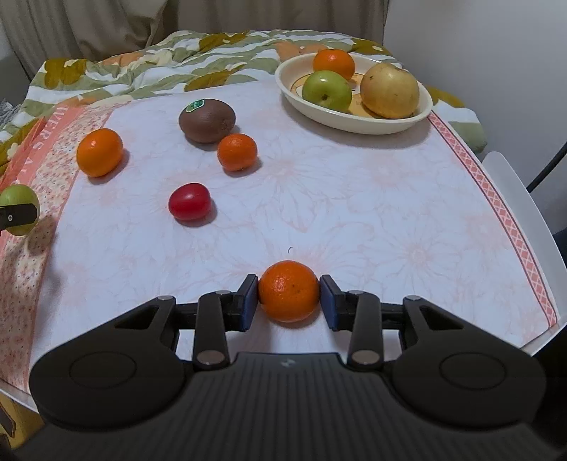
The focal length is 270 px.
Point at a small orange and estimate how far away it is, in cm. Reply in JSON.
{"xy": [288, 287], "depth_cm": 12.9}
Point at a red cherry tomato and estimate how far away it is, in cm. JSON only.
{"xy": [190, 202], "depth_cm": 19.0}
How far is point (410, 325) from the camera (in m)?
0.073
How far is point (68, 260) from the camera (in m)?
0.178
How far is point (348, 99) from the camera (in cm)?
24.7
